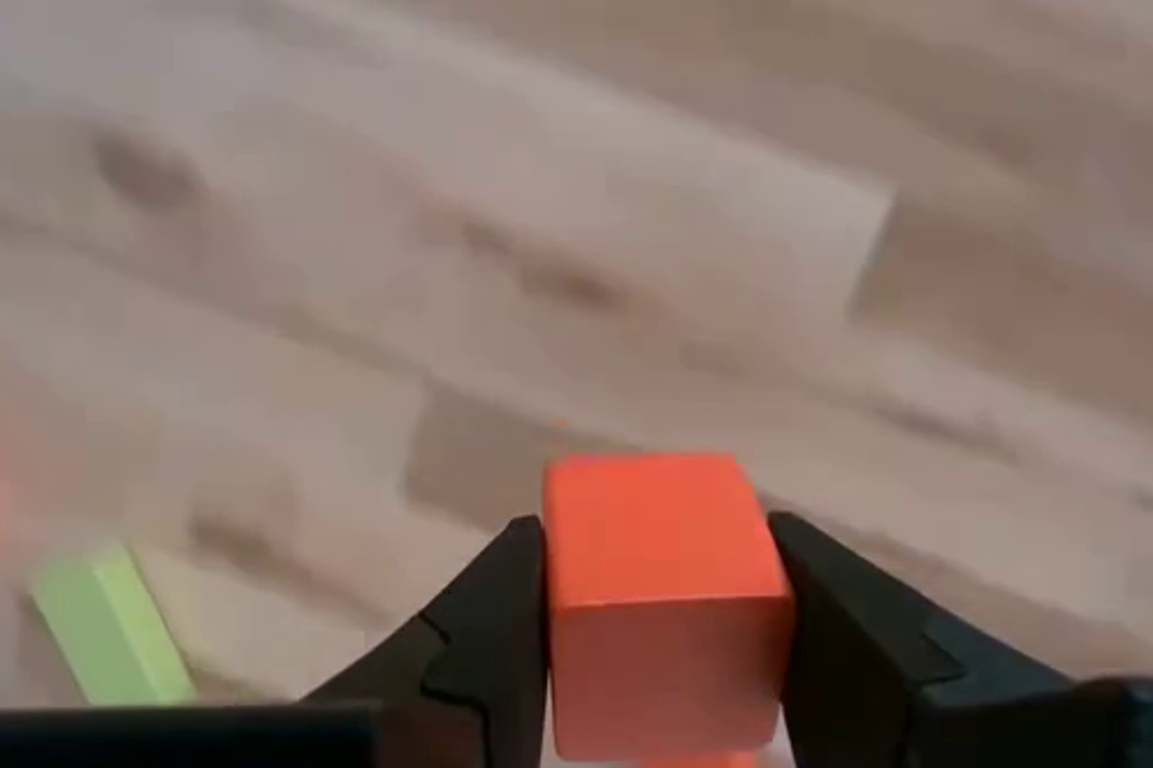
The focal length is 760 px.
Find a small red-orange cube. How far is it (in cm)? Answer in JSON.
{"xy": [669, 588], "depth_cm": 8.5}
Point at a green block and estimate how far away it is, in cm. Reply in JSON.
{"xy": [96, 604], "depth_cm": 24.5}
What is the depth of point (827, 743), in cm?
7.8
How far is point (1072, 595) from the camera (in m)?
0.21
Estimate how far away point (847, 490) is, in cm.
21.6
